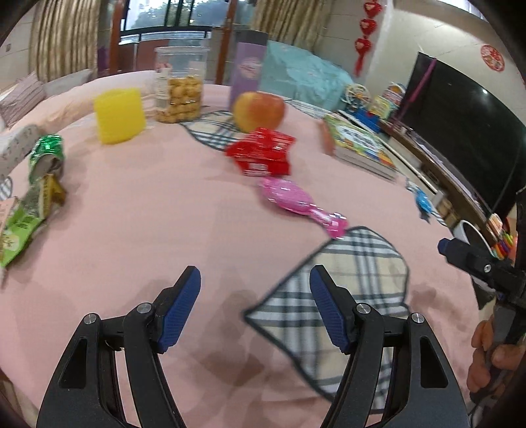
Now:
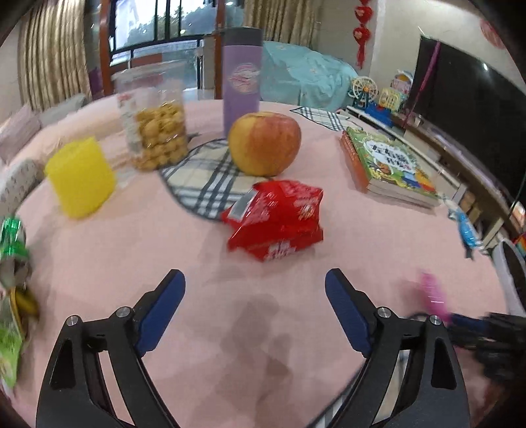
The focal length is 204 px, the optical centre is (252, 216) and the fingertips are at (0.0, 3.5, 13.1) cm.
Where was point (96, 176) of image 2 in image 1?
[135, 115]
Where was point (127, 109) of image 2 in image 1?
[163, 74]
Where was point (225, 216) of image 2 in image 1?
[227, 148]
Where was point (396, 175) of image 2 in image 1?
[359, 149]
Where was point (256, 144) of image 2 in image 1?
[253, 110]
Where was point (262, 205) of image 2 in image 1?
[251, 136]
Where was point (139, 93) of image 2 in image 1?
[175, 64]
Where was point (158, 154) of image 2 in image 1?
[179, 111]
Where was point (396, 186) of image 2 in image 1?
[357, 154]
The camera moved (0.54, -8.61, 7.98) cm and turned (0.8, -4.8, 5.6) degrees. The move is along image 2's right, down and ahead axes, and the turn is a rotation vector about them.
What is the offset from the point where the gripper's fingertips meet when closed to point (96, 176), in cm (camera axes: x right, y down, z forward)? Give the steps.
In image 1: (135, 115)
Lens distortion: noticeable, but triangulation still works here
Without the rotation = (135, 115) rotated by (-0.8, 4.8, -5.6) degrees = (149, 133)
Shift in x = 149 - 96 = 53 px
Pixels from centre = 149 - 252 = -103 px
Depth = (focal length * move right - pixels from centre * move ahead) / shift = (204 * 0.54 - (-103) * 7.98) / 53 = (110.16 - (-821.94)) / 53 = 932.1 / 53 = 17.6 cm
Right of the camera ~ -17.6 cm
Down from the camera ~ -4.5 cm
From the fingertips = (right, down, depth) - fingertips = (-17.6, -4.5, 17.6) - (0.0, 3.5, 13.1) = (-17.6, -8.0, 4.5) cm
Is that point where the fingertips would close? no
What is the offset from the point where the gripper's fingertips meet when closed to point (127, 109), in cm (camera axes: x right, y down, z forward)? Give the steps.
In image 1: (163, 74)
Lens distortion: too large to triangulate
Depth by eye ~ 18.9 cm
Right of the camera ~ -15.5 cm
Down from the camera ~ -13.2 cm
From the fingertips = (right, down, depth) - fingertips = (-15.5, -13.2, 18.9) - (0.0, 3.5, 13.1) = (-15.5, -16.7, 5.8) cm
Is that point where the fingertips would close? no
